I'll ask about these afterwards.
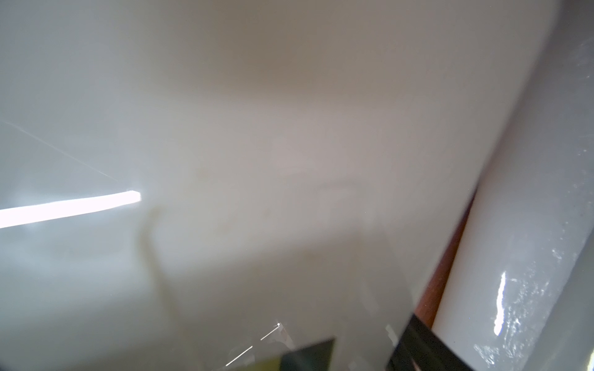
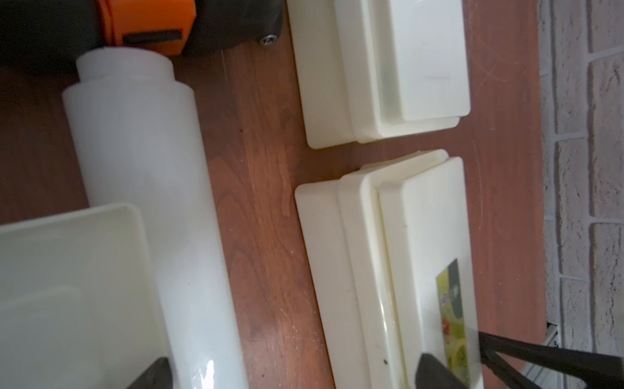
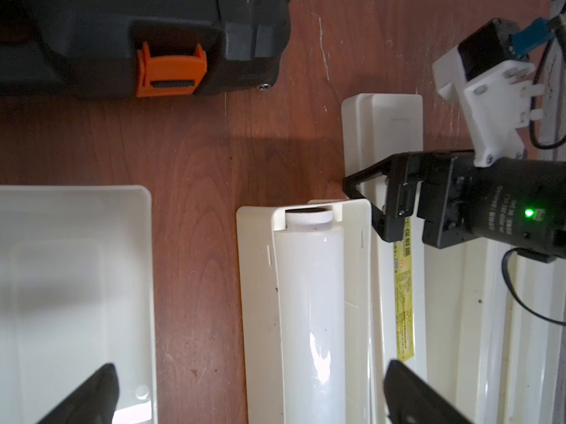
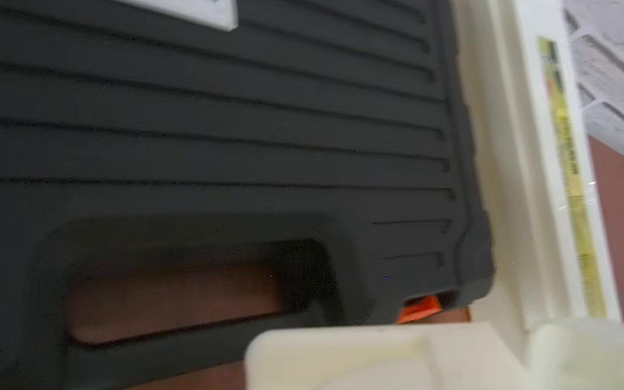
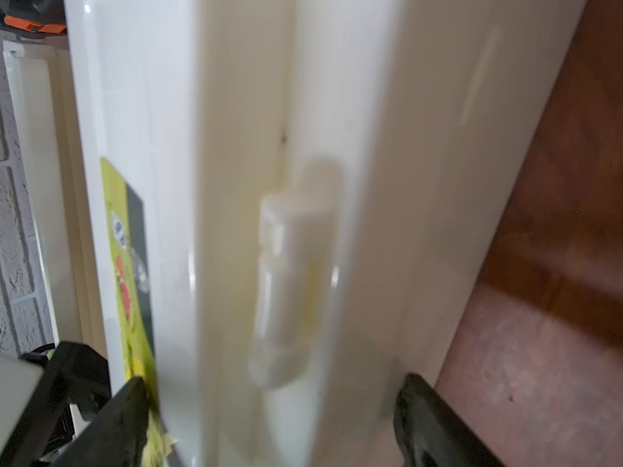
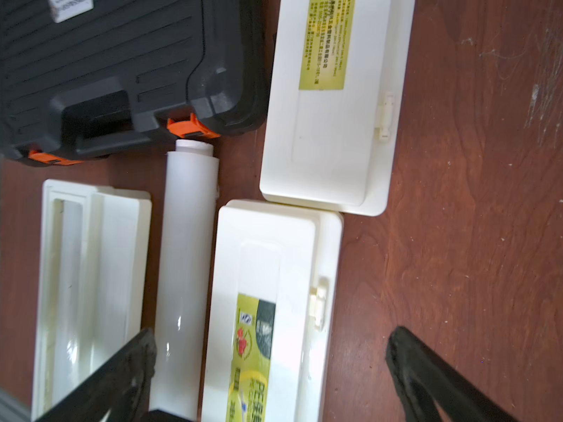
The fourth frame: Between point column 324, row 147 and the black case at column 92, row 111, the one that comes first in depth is the black case at column 92, row 111.
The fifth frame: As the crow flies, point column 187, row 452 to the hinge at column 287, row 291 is 5 centimetres.
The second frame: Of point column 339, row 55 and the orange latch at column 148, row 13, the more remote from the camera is point column 339, row 55.
